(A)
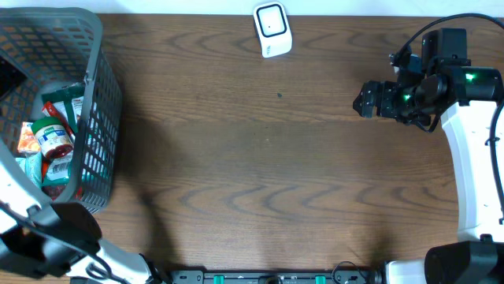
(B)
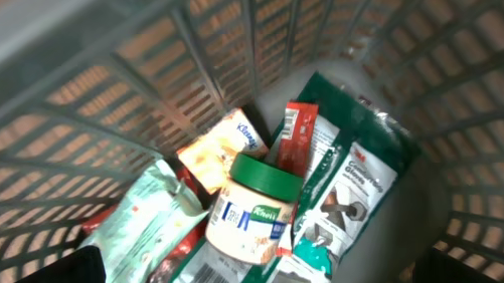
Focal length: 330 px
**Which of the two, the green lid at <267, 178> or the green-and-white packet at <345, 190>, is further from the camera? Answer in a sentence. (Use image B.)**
Between the green lid at <267, 178> and the green-and-white packet at <345, 190>, the greater distance from the camera belongs to the green-and-white packet.

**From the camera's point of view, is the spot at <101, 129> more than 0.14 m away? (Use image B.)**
Yes

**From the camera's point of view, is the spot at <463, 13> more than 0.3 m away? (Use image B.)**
No

